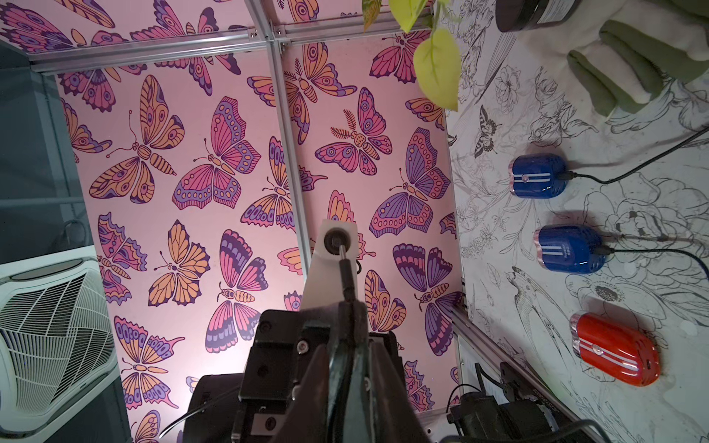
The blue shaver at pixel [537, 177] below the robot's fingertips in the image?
no
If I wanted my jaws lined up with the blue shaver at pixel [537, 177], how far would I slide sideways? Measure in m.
right: 0.240 metres
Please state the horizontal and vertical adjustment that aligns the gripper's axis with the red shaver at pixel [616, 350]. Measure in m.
right: 0.274 metres; down: 0.140 metres
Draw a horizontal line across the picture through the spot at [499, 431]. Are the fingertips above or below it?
above
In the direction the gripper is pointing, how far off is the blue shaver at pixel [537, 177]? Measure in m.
around 0.246 metres
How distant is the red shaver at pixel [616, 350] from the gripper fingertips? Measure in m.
around 0.327 metres
